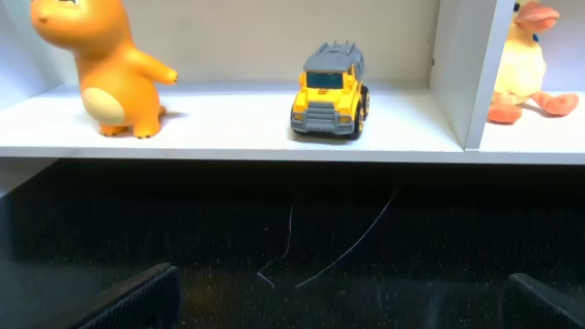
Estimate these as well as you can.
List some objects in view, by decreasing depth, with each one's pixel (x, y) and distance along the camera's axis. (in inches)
1. yellow plush duck: [522, 70], 12.9 in
2. orange dinosaur figurine: [117, 80], 11.6 in
3. yellow toy truck: [332, 96], 11.5 in

